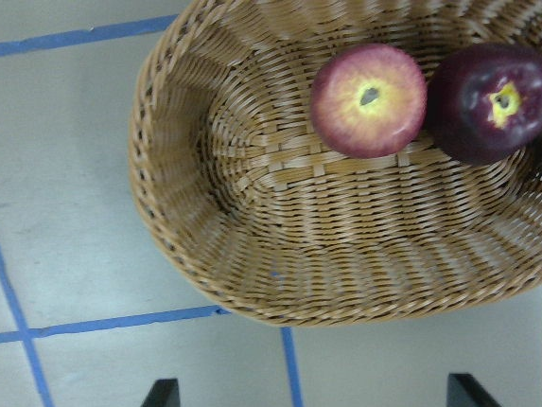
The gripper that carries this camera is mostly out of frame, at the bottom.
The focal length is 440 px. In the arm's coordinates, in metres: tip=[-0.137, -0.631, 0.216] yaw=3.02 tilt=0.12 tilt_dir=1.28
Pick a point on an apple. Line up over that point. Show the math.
Apple: pixel (369, 90)
Going straight down, the gripper lands at: (298, 247)
Gap right in the image ≈ 0.042 m
Gap up in the image ≈ 0.116 m
Image right, in the arm's axes = (cos(yaw), sin(yaw)) = (cos(3.02), sin(3.02)) = (-0.993, 0.121)
Image up, in the arm's axes = (-sin(yaw), cos(yaw)) = (-0.121, -0.993)
Move = gap right × image right + gap up × image up = 0.042 × (-0.993, 0.121) + 0.116 × (-0.121, -0.993) = (-0.056, -0.110) m
New position = tip + move = (-0.137, -0.631) + (-0.056, -0.110) = (-0.193, -0.741) m
Length of the move = √((-0.056)² + (-0.110)²) = 0.123 m
Lined up to begin with (within 0.02 m)? 0.123 ≥ 0.02, so no
